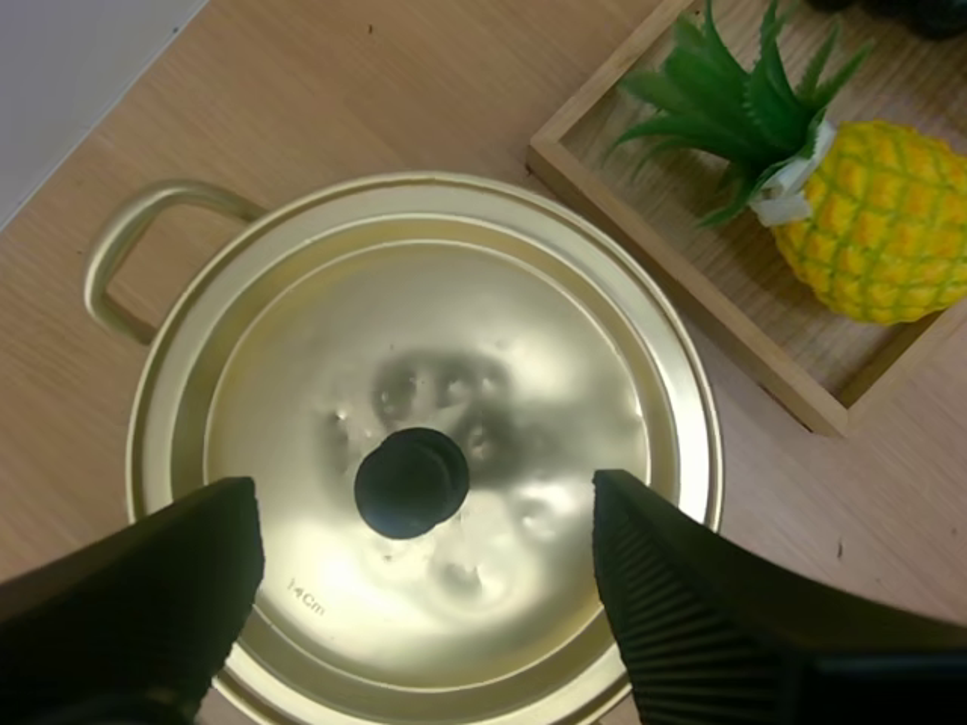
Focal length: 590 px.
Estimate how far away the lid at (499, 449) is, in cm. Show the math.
Physical size ≈ 16.7 cm
Endpoints: (130, 449), (718, 449)
Apparent size = 718 − 130 = 588 px
Depth = focal length × physical size ÷ apparent size = 590 × 16.7 ÷ 588 = 16.8 cm
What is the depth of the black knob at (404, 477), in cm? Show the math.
Physical size ≈ 2.4 cm
Endpoints: (376, 448), (446, 519)
Apparent size = √((446 − 376)² + (519 − 448)²) = 100 px
Depth = focal length × physical size ÷ apparent size = 590 × 2.4 ÷ 100 = 14.2 cm
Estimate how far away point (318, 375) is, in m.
0.171
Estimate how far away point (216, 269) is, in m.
0.166
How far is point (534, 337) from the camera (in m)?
0.169
